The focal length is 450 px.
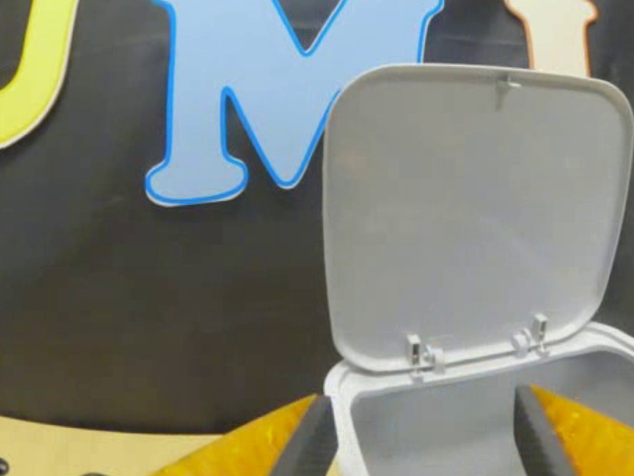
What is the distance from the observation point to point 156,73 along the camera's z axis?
19.13 inches

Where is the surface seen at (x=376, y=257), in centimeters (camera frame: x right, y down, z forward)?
(3.5, 1.4, 25.8)

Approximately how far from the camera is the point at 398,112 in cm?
22.6

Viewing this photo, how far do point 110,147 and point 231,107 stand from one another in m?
0.164

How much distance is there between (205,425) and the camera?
1.946ft

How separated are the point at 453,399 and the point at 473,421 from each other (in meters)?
0.040

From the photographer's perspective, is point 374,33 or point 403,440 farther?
point 374,33

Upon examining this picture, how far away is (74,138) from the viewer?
48.4cm

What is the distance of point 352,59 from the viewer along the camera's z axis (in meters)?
0.521

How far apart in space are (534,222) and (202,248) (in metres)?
0.401

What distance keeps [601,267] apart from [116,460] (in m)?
0.656

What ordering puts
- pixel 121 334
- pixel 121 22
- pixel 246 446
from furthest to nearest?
1. pixel 121 334
2. pixel 121 22
3. pixel 246 446

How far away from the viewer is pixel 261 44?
1.631ft

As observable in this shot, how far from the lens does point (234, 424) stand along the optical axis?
0.600 meters

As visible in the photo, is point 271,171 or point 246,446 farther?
point 271,171

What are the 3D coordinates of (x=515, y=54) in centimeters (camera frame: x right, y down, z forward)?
(28.7, -31.5, 55.8)

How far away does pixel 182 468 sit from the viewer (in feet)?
0.333

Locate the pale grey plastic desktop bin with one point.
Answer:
(462, 475)
